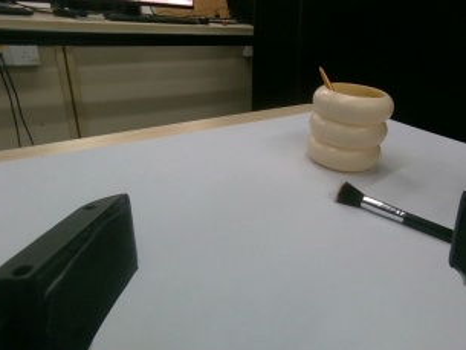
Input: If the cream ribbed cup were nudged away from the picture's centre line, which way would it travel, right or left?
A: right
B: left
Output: A
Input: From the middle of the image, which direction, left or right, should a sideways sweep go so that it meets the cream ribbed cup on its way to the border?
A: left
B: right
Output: B
